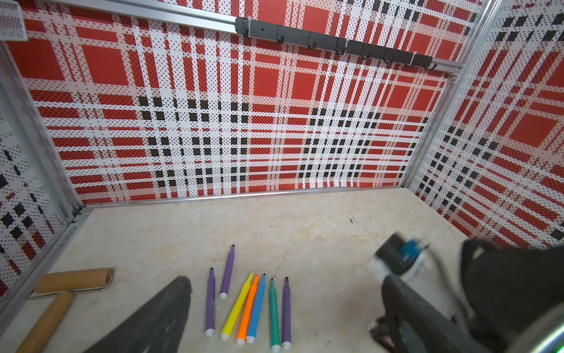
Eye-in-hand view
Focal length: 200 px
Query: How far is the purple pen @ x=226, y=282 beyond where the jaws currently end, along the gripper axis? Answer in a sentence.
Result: In the pointing direction, the distance still to close between the jaws and the purple pen @ x=226, y=282 is 21.1cm.
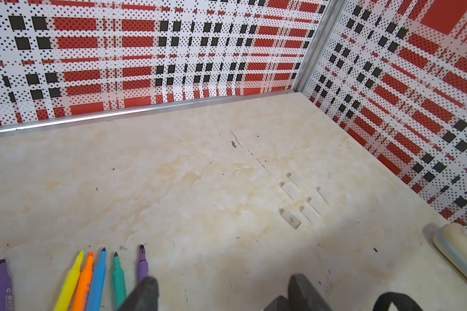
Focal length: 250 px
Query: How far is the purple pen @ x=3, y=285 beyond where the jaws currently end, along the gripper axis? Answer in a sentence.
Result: In the pointing direction, the distance still to close between the jaws and the purple pen @ x=3, y=285 is 13.1cm.
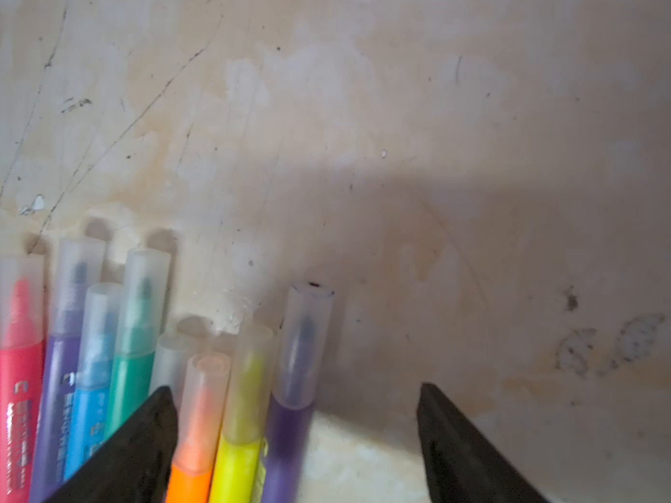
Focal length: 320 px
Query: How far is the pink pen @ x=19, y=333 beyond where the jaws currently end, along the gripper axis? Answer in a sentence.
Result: In the pointing direction, the distance still to close between the jaws and the pink pen @ x=19, y=333 is 4.0cm.
